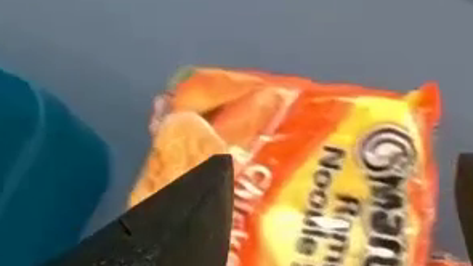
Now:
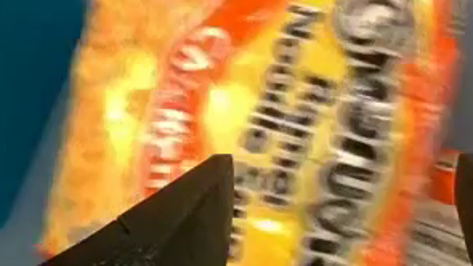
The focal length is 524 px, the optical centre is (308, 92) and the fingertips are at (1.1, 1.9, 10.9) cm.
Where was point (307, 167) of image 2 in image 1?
[348, 261]
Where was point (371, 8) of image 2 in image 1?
[383, 146]
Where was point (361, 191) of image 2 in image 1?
out of view
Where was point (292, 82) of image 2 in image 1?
[327, 201]
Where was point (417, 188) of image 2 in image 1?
out of view
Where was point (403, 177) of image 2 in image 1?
[414, 262]
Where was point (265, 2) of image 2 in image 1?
[302, 145]
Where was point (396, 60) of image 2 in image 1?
[403, 180]
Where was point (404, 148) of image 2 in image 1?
[414, 240]
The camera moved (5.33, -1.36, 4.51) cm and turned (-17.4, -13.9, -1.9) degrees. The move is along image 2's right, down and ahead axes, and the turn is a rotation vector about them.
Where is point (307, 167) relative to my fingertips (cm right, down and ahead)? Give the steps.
Match in image 1: (348, 261)
Lens distortion: small
Without the rotation = (348, 261) rotated by (17.4, 13.9, 1.9) degrees = (473, 103)
Parallax in x = 473 − 307 = 166 px
Pixels from centre = 473 − 308 = 165 px
Depth = (focal length × move right − pixels from centre × move ahead) / parallax = (524 × 5.33 − 165 × 4.51) / 166 = (2792.92 − 744.15) / 166 = 2048.77 / 166 = 12.3 cm
Right of the camera = (x − centre x) × depth / focal length = (307 − 308) × 12.3 / 524 = 0.0 cm
Down from the camera = (y − centre y) × depth / focal length = (167 − 92) × 12.3 / 524 = 1.8 cm
Offset = (right, down, depth) − fingertips = (0.0, 1.8, 12.3) − (1.1, 1.9, 10.9) = (-1.1, -0.1, 1.4) cm
Between the fingers? maybe
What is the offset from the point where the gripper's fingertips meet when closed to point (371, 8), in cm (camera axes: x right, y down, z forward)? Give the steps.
Match in image 1: (383, 146)
Lens distortion: small
Without the rotation = (383, 146) rotated by (17.4, 13.9, 1.9) degrees = (524, -12)
Parallax in x = 524 − 371 = 153 px
Pixels from centre = 524 − 308 = 216 px
Depth = (focal length × move right − pixels from centre × move ahead) / parallax = (524 × 5.33 − 216 × 4.51) / 153 = (2792.92 − 974.16) / 153 = 1818.76 / 153 = 11.9 cm
Right of the camera = (x − centre x) × depth / focal length = (371 − 308) × 11.9 / 524 = 1.4 cm
Down from the camera = (y − centre y) × depth / focal length = (8 − 92) × 11.9 / 524 = -1.9 cm
Offset = (right, down, depth) − fingertips = (1.4, -1.9, 11.9) − (1.1, 1.9, 10.9) = (0.3, -3.8, 1.0) cm
Between the fingers? no
